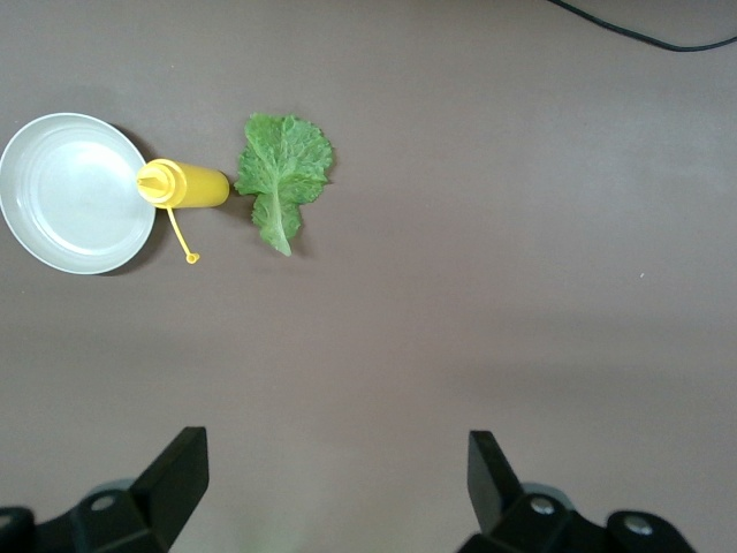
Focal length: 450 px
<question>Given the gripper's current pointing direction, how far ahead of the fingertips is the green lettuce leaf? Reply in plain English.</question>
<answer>I'd say 0.406 m.</answer>
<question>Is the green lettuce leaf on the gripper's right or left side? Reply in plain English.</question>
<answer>Left!</answer>
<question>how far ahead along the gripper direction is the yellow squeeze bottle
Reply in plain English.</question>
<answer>Something like 0.277 m.</answer>
